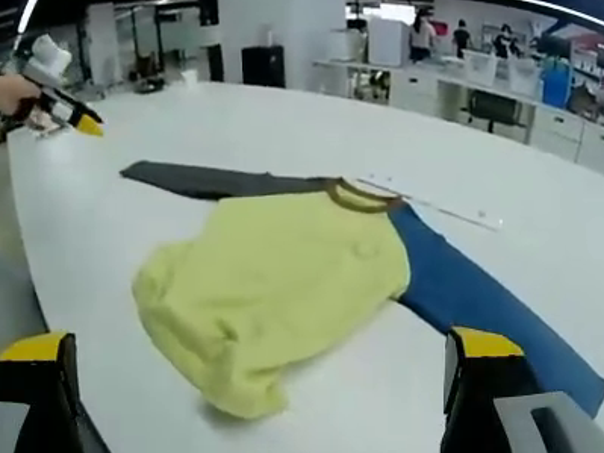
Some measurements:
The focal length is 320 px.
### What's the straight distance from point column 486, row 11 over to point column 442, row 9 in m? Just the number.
0.95

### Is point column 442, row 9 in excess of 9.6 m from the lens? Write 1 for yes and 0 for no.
0

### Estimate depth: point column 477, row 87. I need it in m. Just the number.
1.87

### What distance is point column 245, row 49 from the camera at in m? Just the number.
2.65

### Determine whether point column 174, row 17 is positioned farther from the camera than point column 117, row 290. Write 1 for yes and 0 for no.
1

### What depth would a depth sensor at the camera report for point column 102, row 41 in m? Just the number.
4.30

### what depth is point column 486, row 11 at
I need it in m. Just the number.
4.36

